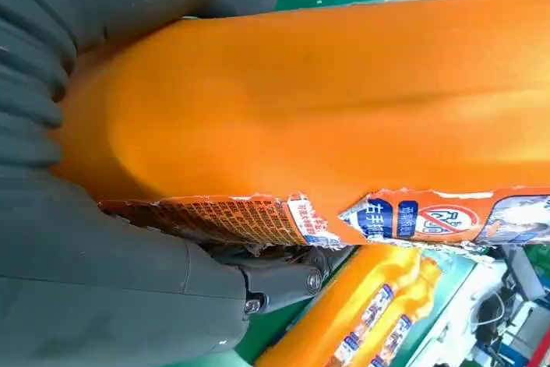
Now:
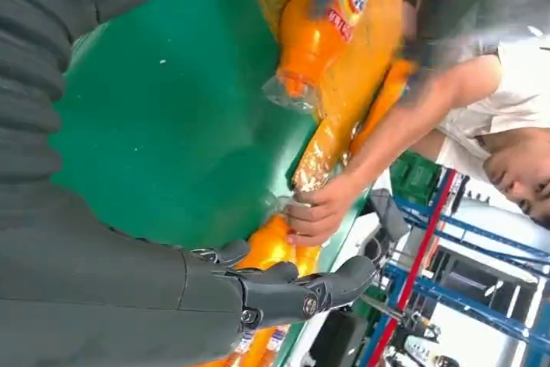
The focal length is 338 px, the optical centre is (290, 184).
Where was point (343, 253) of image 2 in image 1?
[457, 302]
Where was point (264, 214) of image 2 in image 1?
hidden
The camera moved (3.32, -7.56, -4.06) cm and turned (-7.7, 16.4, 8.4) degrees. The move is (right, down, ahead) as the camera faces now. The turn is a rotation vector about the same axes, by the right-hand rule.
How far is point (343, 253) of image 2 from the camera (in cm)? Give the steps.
In image 1: (457, 302)
Lens distortion: small
Corrected for the turn = (457, 302) rotated by (7.7, -16.4, -8.4) degrees = (356, 229)
Shift in y = 229 − 253 = -24 px
Pixels from centre = 229 − 184 = 45 px
Depth = (focal length × move down − pixels from centre × move ahead) ÷ shift = (338 × (-7.56) − 45 × (-4.06)) ÷ (-24) = (-2555.28 − (-182.7)) ÷ (-24) = -2372.58 ÷ (-24) = 98.9 cm
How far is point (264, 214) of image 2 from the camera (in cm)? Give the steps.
In image 1: hidden, so can't triangulate
Estimated depth ≈ 52.3 cm
